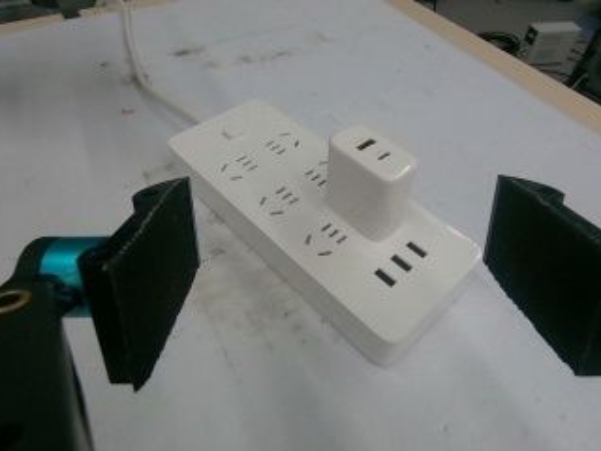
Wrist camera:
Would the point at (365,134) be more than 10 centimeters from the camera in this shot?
yes
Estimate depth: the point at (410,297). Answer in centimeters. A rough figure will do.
21
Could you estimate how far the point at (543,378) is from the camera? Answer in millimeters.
213
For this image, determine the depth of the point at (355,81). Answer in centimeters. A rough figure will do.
41
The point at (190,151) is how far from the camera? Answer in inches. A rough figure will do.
11
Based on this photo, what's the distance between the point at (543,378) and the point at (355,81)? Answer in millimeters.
307
